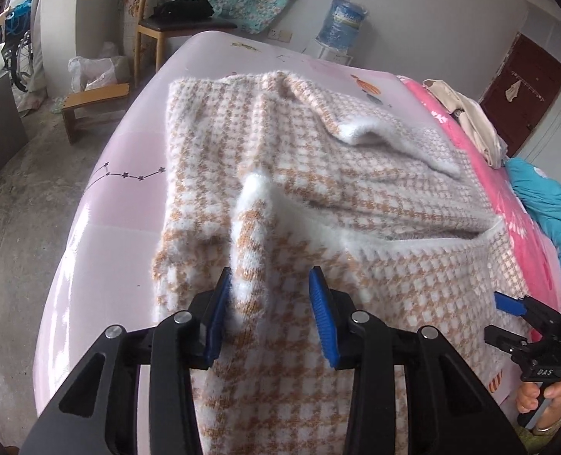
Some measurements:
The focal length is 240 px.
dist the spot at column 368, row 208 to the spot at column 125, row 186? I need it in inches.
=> 7.0 inches
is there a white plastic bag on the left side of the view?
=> Yes, near the upper left.
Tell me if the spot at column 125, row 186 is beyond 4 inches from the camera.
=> yes
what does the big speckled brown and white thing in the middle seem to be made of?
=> It seems to be made of soft fabric.
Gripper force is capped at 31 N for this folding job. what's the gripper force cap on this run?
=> The gripper force is capped at 31 N.
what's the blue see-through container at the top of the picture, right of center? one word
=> Jug
